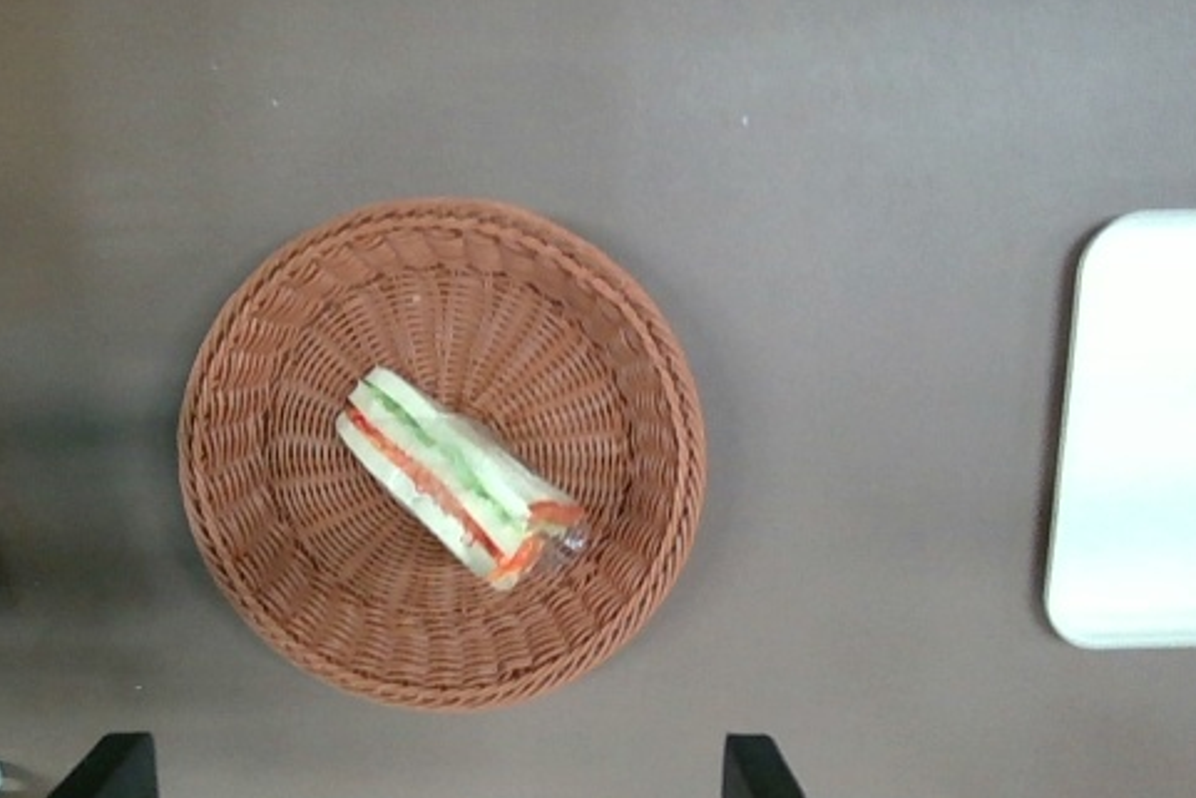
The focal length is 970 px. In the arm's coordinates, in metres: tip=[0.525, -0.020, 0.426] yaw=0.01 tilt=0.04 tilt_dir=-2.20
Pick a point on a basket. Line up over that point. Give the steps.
Basket: at (481, 302)
Going straight down, the gripper lands at: (511, 390)
Offset right in the image ≈ -0.016 m
Offset up in the image ≈ 0.052 m
Image right, in the arm's axes = (cos(yaw), sin(yaw)) = (cos(0.01), sin(0.01)) = (1.000, 0.010)
Image up, in the arm's axes = (-sin(yaw), cos(yaw)) = (-0.010, 1.000)
Move = offset right × image right + offset up × image up = -0.016 × (1.000, 0.010) + 0.052 × (-0.010, 1.000) = (-0.017, 0.052) m
New position = tip + move = (0.525, -0.020) + (-0.017, 0.052) = (0.508, 0.032) m
Distance to move = √((-0.017)² + 0.052²) = 0.055 m
Lined up before moving (within 0.02 m)? 0.055 ≥ 0.02, so no
